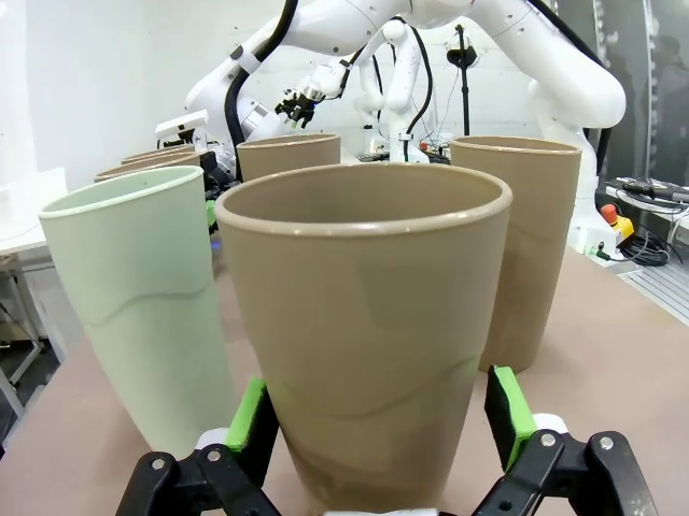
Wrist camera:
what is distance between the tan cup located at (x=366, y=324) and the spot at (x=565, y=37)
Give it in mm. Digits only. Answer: 703
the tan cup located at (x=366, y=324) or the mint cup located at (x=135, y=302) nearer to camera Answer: tan cup
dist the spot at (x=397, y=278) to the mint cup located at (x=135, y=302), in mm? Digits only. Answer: 128
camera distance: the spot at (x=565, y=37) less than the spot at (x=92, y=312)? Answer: no
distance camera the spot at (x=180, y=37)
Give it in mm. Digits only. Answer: 2760
